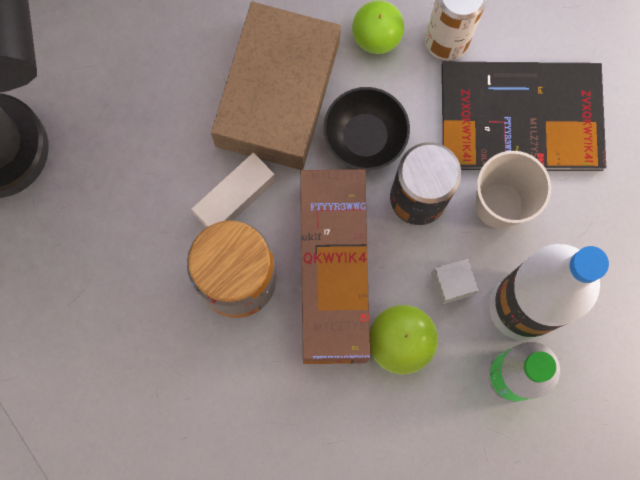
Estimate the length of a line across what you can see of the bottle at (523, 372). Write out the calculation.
True size: about 5.6 cm
Edge pixels: (517, 345), (530, 398)
Size in pixels = sqrt((530 - 517)^2 + (398 - 345)^2) = 55 px
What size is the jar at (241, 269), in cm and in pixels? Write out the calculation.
True size: about 8.9 cm
Edge pixels: (187, 269), (274, 269)
Size in pixels = 274 - 187 = 87 px
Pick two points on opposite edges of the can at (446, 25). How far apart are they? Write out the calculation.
True size: about 5.0 cm
Edge pixels: (430, 20), (473, 33)
Size in pixels = sqrt((473 - 430)^2 + (33 - 20)^2) = 45 px
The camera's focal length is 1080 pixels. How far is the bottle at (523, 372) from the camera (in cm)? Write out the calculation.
Distance = focal length * true size / size in pixels = 1080 * 5.6 / 55 = 110.0 cm
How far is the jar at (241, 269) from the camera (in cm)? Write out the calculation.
Distance = focal length * true size / size in pixels = 1080 * 8.9 / 87 = 110.5 cm
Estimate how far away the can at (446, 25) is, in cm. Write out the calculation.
Distance = focal length * true size / size in pixels = 1080 * 5.0 / 45 = 120.0 cm
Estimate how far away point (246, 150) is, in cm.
122.7
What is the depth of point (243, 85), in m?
1.204
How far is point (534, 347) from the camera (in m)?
1.098
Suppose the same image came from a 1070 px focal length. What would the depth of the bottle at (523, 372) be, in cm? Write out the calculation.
Distance = focal length * true size / size in pixels = 1070 * 5.6 / 55 = 108.9 cm
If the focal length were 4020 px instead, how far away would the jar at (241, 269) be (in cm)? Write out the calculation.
Distance = focal length * true size / size in pixels = 4020 * 8.9 / 87 = 411.2 cm
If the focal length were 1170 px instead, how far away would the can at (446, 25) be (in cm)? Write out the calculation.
Distance = focal length * true size / size in pixels = 1170 * 5.0 / 45 = 130.0 cm
